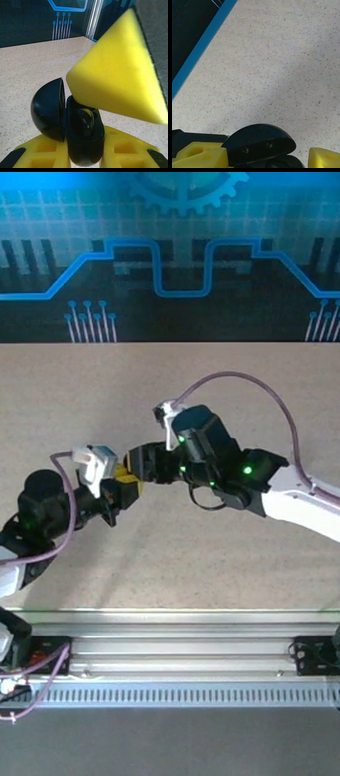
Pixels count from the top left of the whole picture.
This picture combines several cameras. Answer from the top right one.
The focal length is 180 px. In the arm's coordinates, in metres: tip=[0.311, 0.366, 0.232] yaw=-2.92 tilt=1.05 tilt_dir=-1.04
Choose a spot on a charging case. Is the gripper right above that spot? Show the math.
Charging case: at (260, 143)
Where the gripper would land: (276, 159)
Gap right in the picture ≈ -0.004 m
Gap up in the picture ≈ 0.008 m
Picture right, in the arm's axes = (cos(yaw), sin(yaw)) = (cos(-2.92), sin(-2.92)) = (-0.976, -0.220)
Picture up, in the arm's axes = (-sin(yaw), cos(yaw)) = (0.220, -0.976)
Move = gap right × picture right + gap up × picture up = -0.004 × (-0.976, -0.220) + 0.008 × (0.220, -0.976) = (0.006, -0.007) m
Target = tip + move = (0.311, 0.366) + (0.006, -0.007) = (0.317, 0.359) m
Distance to move = √(0.006² + (-0.007)²) = 0.009 m
Lined up (within 0.02 m)? 0.009 < 0.02, so yes
